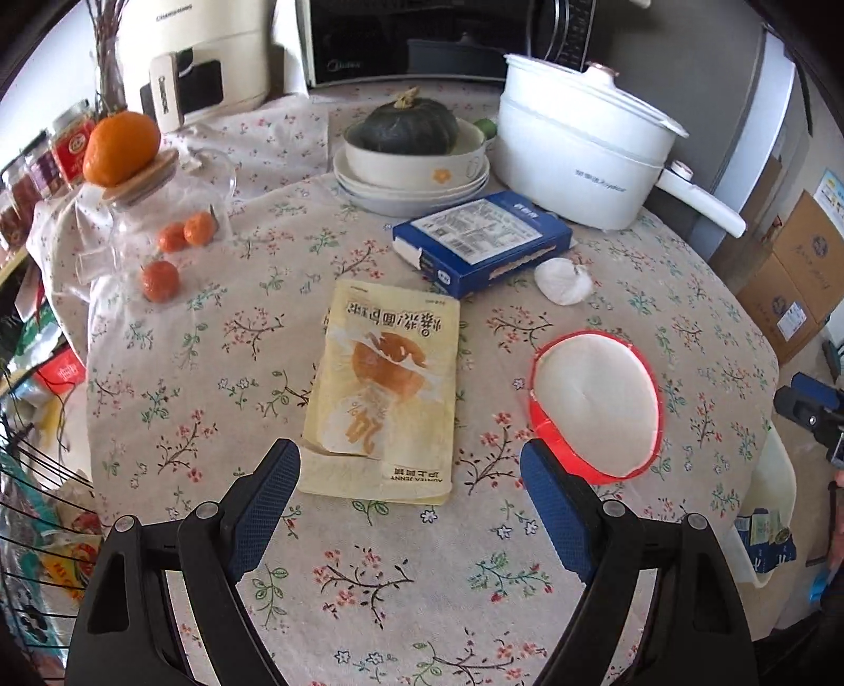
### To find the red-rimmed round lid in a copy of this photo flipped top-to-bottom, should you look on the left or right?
Right.

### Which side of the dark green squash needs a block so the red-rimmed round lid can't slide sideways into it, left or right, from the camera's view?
Right.

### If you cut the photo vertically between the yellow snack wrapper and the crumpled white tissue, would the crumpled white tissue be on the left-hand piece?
No.

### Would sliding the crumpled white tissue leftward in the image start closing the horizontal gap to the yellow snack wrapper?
Yes.

